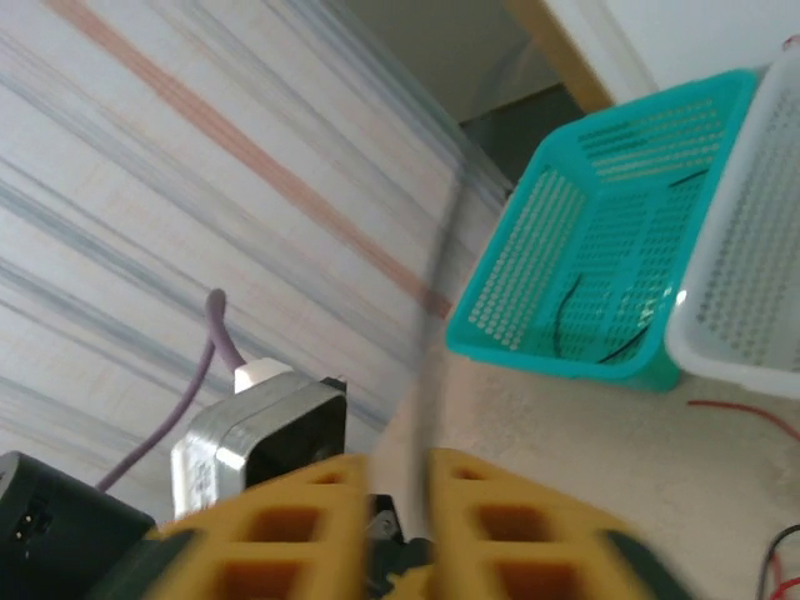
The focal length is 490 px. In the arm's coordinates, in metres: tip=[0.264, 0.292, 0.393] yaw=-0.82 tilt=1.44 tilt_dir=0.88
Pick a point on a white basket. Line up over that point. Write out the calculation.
White basket: pixel (734, 321)
Going straight down, the gripper lands: below the picture
Offset right in the picture ~ 0.069 m
Offset up in the picture ~ 0.249 m
Picture right, in the arm's axes = (cos(yaw), sin(yaw)) = (cos(-0.82), sin(-0.82)) = (0.682, -0.731)
Picture up, in the arm's axes = (-sin(yaw), cos(yaw)) = (0.731, 0.682)
Move = offset right * picture right + offset up * picture up = 0.069 * (0.682, -0.731) + 0.249 * (0.731, 0.682) = (0.229, 0.119) m
Target = tip + move = (0.264, 0.292) + (0.229, 0.119) = (0.493, 0.411) m
Length of the move = sqrt(0.229**2 + 0.119**2) = 0.258 m
Lined up to begin with (within 0.02 m)? 0.258 >= 0.02, so no
